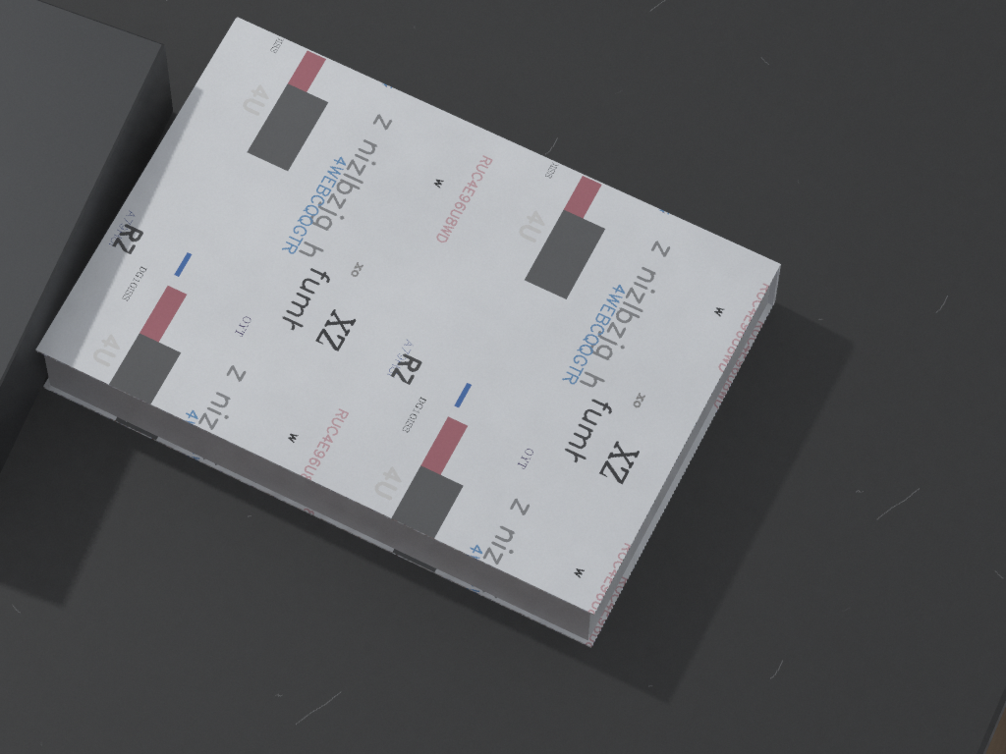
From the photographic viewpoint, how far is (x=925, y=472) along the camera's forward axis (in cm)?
157.1

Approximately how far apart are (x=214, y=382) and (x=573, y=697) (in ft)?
0.541

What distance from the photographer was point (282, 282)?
1.562 metres

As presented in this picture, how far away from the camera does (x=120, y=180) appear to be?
1585 mm

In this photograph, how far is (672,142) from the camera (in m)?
1.623

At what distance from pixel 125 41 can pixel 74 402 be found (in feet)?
0.421

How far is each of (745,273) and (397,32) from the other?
6.68 inches

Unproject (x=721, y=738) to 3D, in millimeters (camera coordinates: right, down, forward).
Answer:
(75, 124, 1530)

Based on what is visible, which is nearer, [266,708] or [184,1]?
[266,708]

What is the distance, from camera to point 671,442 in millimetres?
1539

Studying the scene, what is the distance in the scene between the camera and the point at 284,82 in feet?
5.231

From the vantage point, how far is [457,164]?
1582 mm

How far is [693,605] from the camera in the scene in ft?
5.083

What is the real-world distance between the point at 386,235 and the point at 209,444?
9.7cm

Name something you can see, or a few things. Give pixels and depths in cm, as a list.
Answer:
- book [411,329]: 155.6 cm

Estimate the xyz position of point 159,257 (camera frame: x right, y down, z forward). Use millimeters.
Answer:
(-120, -42, 1566)
